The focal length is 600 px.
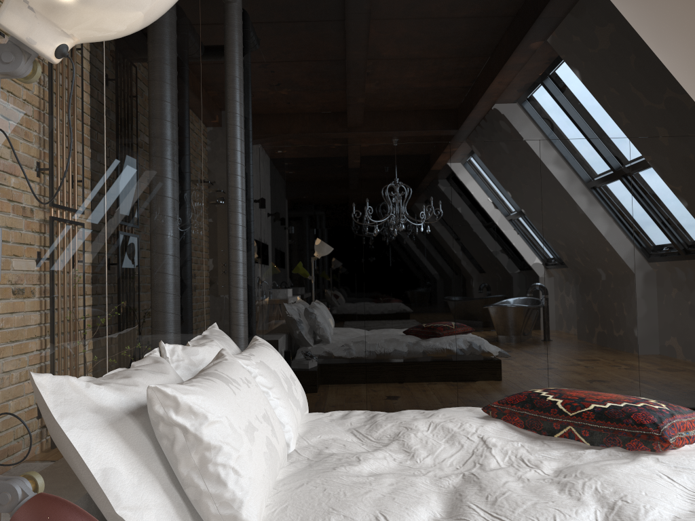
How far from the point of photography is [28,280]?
1596 millimetres

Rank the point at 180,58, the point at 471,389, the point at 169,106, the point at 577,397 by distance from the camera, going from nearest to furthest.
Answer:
the point at 577,397
the point at 169,106
the point at 180,58
the point at 471,389

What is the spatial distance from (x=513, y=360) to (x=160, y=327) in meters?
2.69

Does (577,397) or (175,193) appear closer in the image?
(577,397)

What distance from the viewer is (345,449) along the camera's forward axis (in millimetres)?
2139

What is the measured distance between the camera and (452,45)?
4468 millimetres

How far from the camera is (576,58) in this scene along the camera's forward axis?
446 cm

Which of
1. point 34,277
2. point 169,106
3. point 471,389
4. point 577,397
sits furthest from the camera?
point 471,389

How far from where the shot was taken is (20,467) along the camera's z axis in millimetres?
1538

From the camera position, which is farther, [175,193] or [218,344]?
[175,193]

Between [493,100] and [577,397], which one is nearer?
[577,397]

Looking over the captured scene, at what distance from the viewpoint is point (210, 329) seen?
279cm

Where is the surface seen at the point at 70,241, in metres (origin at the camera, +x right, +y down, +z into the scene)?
(-0.85, -0.06, 1.84)

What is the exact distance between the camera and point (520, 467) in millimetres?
1958

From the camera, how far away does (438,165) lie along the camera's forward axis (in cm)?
444

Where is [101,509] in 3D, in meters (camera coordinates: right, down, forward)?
(-0.51, 0.52, 1.25)

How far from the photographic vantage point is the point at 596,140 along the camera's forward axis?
444 cm

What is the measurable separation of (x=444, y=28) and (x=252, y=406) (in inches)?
145

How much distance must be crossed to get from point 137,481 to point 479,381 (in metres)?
3.43

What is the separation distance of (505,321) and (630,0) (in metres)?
2.46

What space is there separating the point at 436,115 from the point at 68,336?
3295 millimetres

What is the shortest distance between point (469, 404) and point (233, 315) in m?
1.81

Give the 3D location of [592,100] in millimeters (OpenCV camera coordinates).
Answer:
(1808, -1186, 4447)
